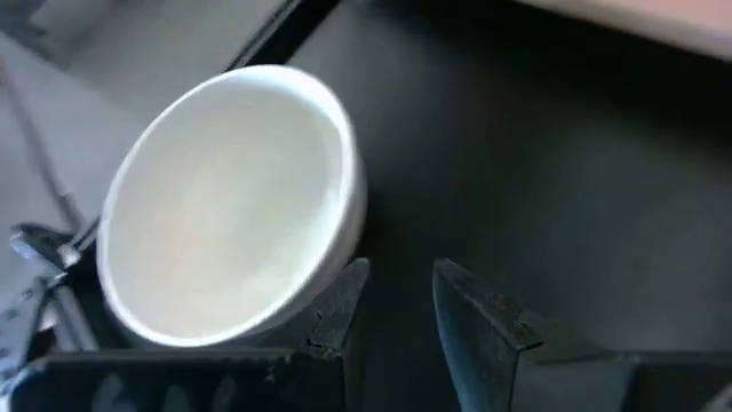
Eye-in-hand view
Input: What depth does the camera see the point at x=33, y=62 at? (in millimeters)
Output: 2656
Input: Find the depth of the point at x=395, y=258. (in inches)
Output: 8.5
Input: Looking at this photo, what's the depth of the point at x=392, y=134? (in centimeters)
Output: 24.5
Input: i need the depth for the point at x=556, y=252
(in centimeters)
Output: 18.6
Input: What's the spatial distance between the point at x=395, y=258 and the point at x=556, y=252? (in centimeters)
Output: 8.5
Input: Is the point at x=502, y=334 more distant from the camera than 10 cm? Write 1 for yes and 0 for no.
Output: 0
